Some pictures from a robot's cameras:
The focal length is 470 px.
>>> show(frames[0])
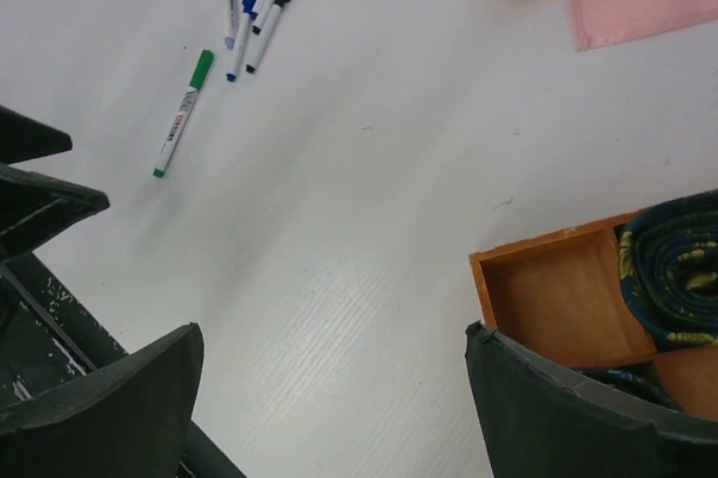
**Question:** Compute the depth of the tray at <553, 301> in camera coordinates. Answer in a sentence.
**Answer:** The distance from the camera to the tray at <553, 301> comes out to 13.0 inches.

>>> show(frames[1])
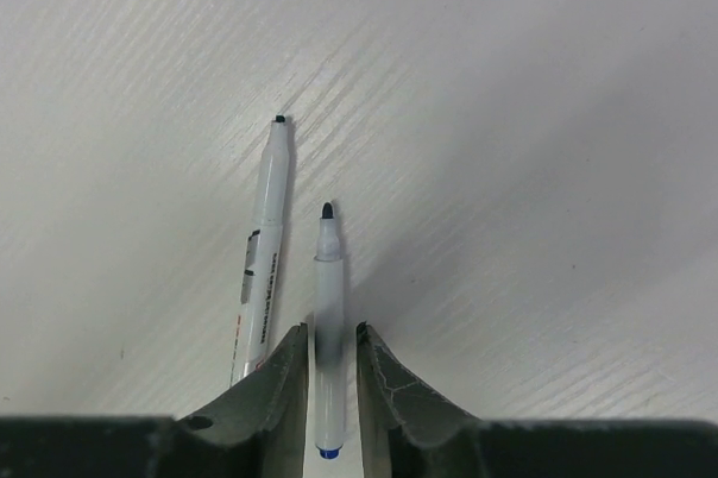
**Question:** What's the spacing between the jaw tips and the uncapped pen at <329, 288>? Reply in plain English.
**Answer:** Straight-line range from the fingertips to the uncapped pen at <329, 288>: 0.6 inches.

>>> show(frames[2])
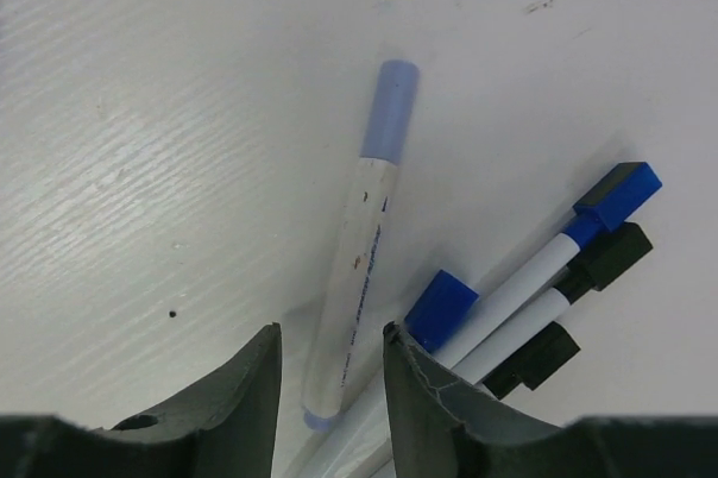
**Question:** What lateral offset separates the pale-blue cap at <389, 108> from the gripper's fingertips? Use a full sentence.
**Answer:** Taken left-right from the claw, the pale-blue cap at <389, 108> is located 0.7 inches right.

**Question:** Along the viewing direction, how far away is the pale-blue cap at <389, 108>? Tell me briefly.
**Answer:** The depth of the pale-blue cap at <389, 108> is 5.8 inches.

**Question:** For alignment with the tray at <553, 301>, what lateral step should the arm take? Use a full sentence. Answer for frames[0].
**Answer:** The lateral move that lines the hand up with the tray at <553, 301> is 6.1 inches right.

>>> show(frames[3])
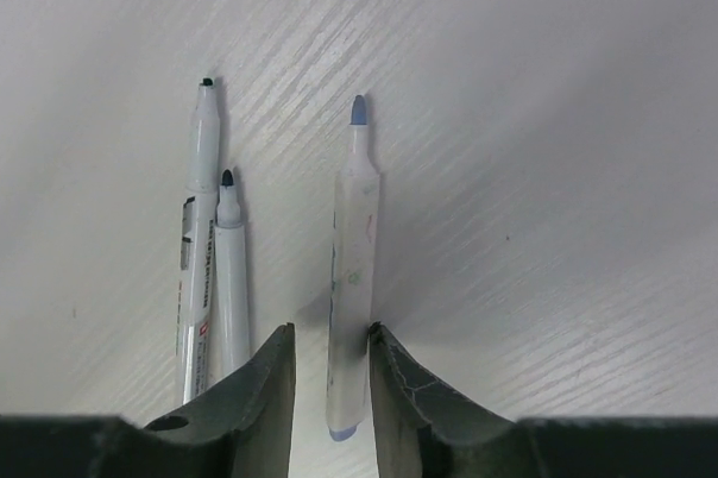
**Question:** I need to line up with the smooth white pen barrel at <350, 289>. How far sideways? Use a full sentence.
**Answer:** The off-center distance of the smooth white pen barrel at <350, 289> from the gripper centerline is 0.2 inches right.

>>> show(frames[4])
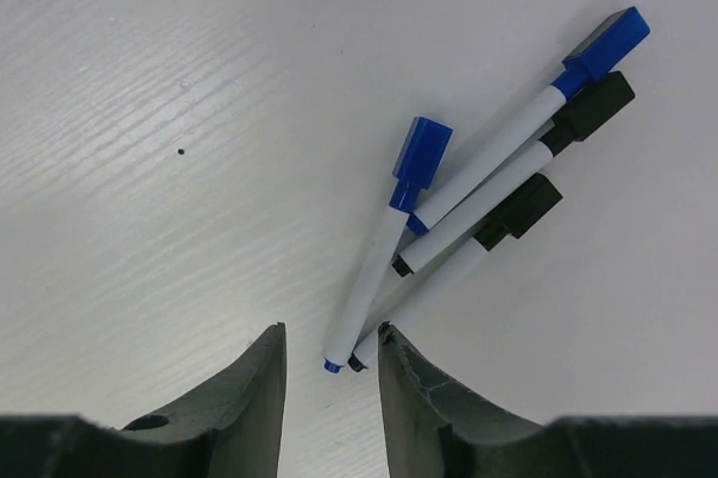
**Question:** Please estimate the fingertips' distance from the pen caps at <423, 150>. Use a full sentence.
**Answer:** The gap from the gripper tips to the pen caps at <423, 150> is around 2.8 inches.

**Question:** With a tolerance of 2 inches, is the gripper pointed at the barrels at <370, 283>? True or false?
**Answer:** True

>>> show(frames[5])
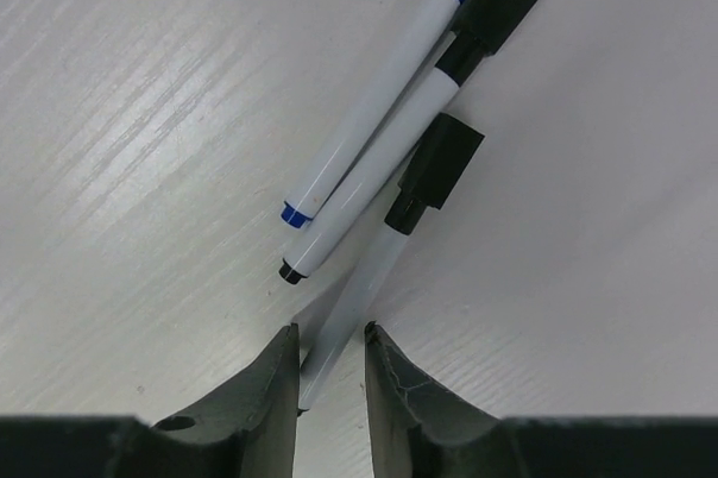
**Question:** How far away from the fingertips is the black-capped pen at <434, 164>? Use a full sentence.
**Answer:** The straight-line distance between the gripper tips and the black-capped pen at <434, 164> is 2.4 inches.

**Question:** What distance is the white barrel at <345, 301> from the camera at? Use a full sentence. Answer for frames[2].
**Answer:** The scene depth at the white barrel at <345, 301> is 6.2 inches.

